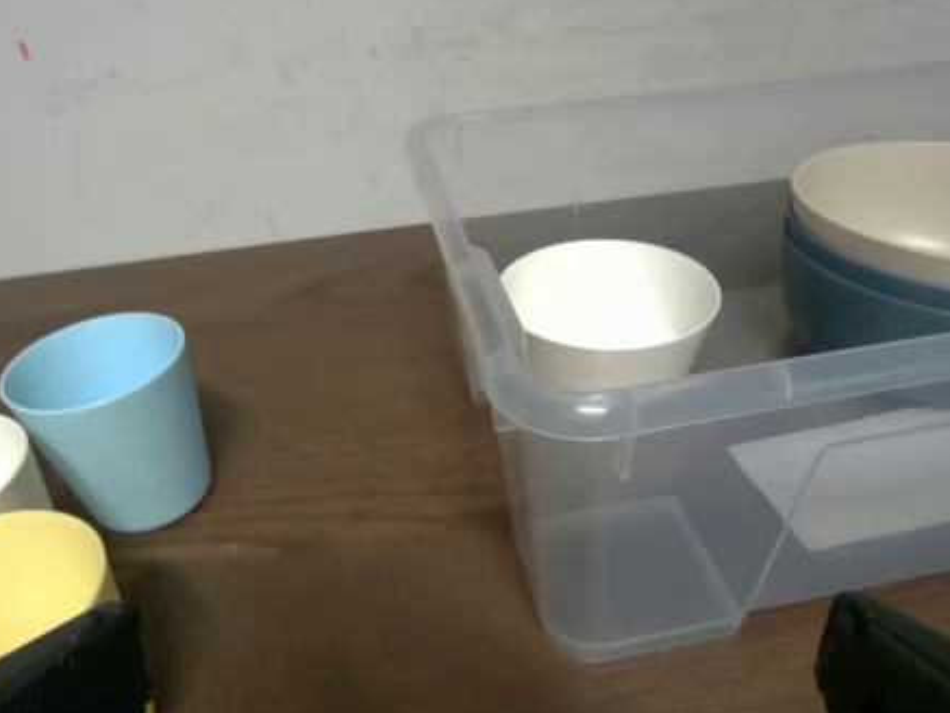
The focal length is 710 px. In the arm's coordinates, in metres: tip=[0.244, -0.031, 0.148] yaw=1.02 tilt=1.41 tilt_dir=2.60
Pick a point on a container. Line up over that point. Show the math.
Container: at (638, 405)
Where the gripper would land: below the image
Error right in the image: about 0.043 m
Error up in the image: about 0.086 m
Image right, in the arm's axes = (cos(yaw), sin(yaw)) = (cos(1.02), sin(1.02)) = (0.523, 0.852)
Image up, in the arm's axes = (-sin(yaw), cos(yaw)) = (-0.852, 0.523)
Move = error right * image right + error up * image up = 0.043 * (0.523, 0.852) + 0.086 * (-0.852, 0.523) = (-0.051, 0.082) m
New position = tip + move = (0.244, -0.031) + (-0.051, 0.082) = (0.193, 0.051) m
Distance to move = sqrt((-0.051)^2 + 0.082^2) = 0.097 m
Lined up before the move (within 0.02 m)? 0.097 >= 0.02, so no
